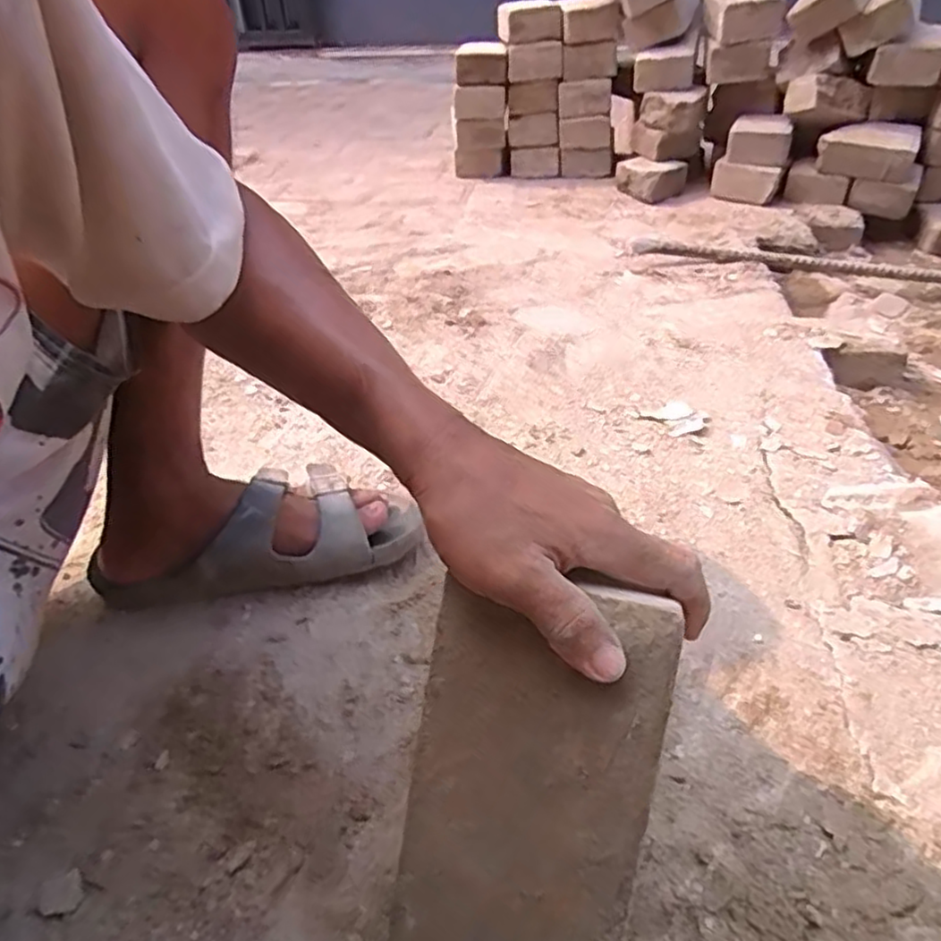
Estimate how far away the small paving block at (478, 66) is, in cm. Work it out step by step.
Edges: (455, 63), (507, 63)
True size ≈ 11.0 cm
Apparent size = 507 − 455 = 52 px
Focal length ≈ 680 px
Depth = focal length × true size / apparent size = 680 × 11.0 / 52 = 143.8 cm
